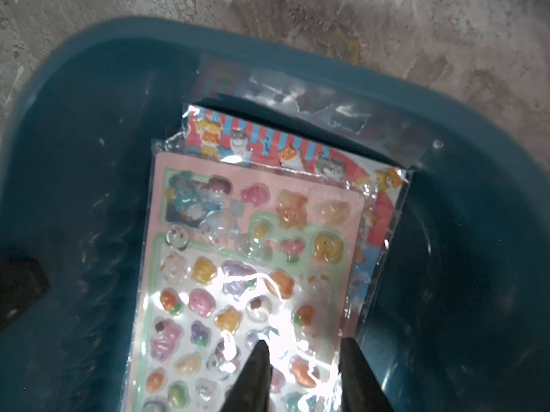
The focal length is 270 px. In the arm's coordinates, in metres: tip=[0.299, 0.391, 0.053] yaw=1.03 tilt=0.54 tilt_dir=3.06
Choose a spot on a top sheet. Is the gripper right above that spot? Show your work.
Top sheet: at (204, 271)
Spot straight below the gripper: (324, 325)
Offset right in the image ≈ -0.039 m
Offset up in the image ≈ 0.026 m
Image right, in the arm's axes = (cos(yaw), sin(yaw)) = (cos(1.03), sin(1.03)) = (0.515, 0.857)
Image up, in the arm's axes = (-sin(yaw), cos(yaw)) = (-0.857, 0.515)
Move = offset right × image right + offset up × image up = -0.039 × (0.515, 0.857) + 0.026 × (-0.857, 0.515) = (-0.042, -0.020) m
Goal = tip + move = (0.299, 0.391) + (-0.042, -0.020) = (0.257, 0.371) m
Distance to move = √((-0.042)² + (-0.020)²) = 0.047 m
Lined up (within 0.02 m)? 0.047 ≥ 0.02, so no
